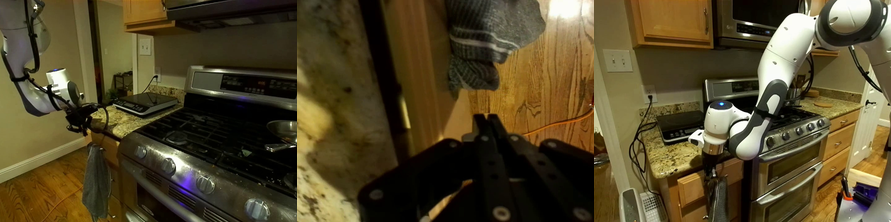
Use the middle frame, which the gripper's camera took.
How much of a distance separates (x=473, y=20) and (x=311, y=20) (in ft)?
0.404

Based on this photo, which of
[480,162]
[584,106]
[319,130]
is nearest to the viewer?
[480,162]

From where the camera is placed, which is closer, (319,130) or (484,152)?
(484,152)

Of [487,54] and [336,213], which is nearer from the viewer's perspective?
[336,213]

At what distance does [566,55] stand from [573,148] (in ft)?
3.157

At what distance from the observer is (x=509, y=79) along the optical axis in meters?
1.044

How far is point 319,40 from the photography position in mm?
107

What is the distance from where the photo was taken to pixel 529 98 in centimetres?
106.1

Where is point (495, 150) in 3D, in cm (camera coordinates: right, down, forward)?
(2.4, 1.9, 10.9)

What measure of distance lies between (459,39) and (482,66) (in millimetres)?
32

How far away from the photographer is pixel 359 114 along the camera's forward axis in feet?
0.405

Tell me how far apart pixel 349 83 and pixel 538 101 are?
3.465 feet

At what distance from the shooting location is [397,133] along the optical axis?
14.2cm

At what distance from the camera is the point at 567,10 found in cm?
86.6

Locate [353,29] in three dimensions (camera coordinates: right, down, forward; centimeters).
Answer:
(-4.4, -3.9, 10.9)

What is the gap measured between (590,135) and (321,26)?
1219mm

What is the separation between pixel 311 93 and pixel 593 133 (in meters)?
1.212

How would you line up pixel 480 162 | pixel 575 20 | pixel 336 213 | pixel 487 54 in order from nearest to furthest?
pixel 480 162
pixel 336 213
pixel 487 54
pixel 575 20

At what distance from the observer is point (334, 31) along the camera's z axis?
0.106 metres

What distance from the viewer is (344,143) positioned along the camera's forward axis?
13.1cm

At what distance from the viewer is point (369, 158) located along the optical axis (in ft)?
0.437

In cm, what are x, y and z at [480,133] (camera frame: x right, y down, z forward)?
(2.1, 1.4, 13.6)

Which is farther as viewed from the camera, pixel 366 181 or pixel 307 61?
pixel 366 181
